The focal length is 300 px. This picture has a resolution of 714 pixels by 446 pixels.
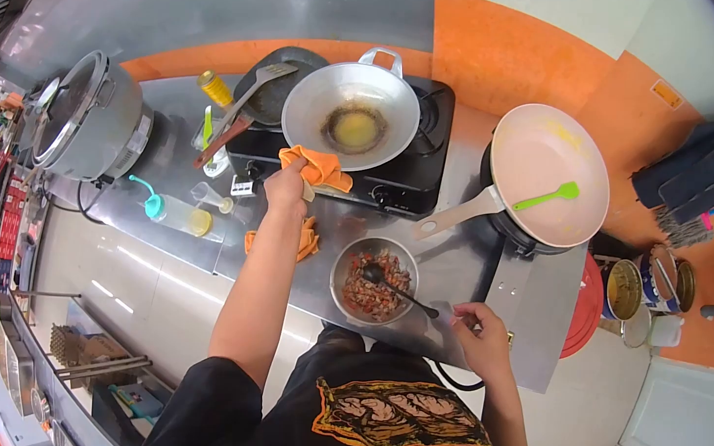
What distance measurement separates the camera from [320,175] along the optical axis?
1.686 feet

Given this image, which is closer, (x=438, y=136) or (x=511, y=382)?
(x=511, y=382)

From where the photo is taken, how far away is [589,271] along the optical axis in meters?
1.080

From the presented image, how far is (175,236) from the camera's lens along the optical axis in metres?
0.866

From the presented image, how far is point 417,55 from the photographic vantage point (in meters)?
0.889

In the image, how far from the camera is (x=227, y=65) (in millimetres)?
1110

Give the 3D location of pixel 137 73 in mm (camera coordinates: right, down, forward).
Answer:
(-1165, -887, 1196)

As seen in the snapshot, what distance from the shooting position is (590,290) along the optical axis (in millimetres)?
1031

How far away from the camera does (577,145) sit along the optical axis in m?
0.561

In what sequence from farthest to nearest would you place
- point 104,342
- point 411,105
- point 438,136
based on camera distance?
point 104,342 > point 438,136 > point 411,105

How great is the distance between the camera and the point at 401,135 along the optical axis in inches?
24.31

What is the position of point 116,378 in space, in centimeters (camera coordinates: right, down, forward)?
(-160.3, 100.5, 134.0)

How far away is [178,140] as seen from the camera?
1.044m

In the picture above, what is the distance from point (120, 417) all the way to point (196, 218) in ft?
4.461

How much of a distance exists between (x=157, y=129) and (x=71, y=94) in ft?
1.436

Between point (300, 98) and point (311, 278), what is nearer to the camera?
point (300, 98)

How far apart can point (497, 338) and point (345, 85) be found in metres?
0.592

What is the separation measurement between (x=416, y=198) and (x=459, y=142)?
27.0 centimetres

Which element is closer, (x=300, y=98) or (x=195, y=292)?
(x=300, y=98)

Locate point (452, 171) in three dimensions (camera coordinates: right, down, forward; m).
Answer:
(0.268, -0.147, 0.811)

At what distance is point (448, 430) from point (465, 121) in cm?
81.3

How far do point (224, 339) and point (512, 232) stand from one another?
1.884ft

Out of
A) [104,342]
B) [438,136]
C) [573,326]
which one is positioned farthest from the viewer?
[104,342]
